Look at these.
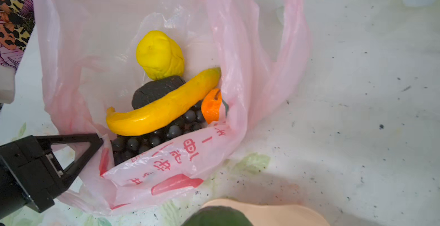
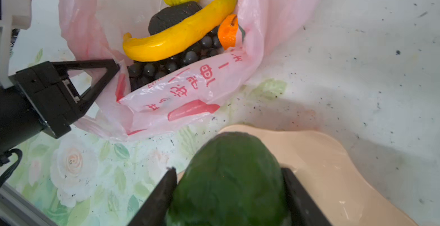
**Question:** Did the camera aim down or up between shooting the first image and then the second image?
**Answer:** down

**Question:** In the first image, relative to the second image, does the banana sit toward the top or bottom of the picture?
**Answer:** bottom

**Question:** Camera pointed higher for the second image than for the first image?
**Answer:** no

